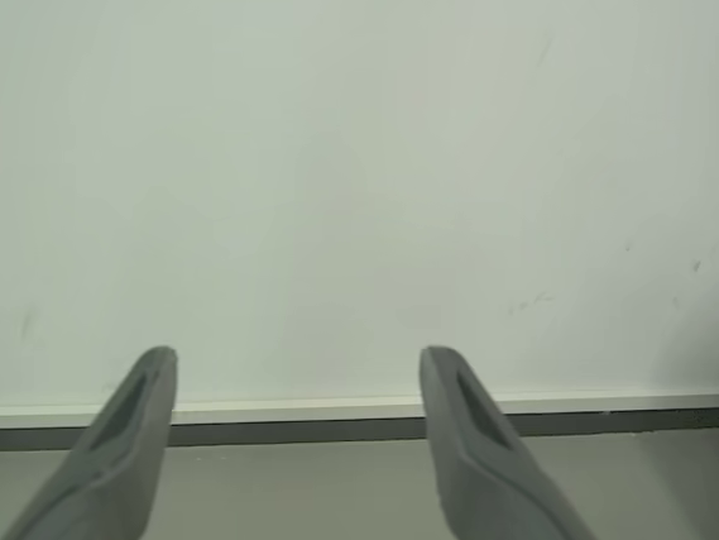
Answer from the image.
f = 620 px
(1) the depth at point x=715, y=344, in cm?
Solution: 79.6 centimeters
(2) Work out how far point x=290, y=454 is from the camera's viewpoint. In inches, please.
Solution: 30.3 inches
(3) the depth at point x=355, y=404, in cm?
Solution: 76.1 centimeters
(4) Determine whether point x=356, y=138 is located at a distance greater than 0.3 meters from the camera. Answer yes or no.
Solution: yes
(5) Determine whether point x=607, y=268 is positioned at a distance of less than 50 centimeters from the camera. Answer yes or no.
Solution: no
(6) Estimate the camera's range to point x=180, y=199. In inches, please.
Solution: 23.9 inches
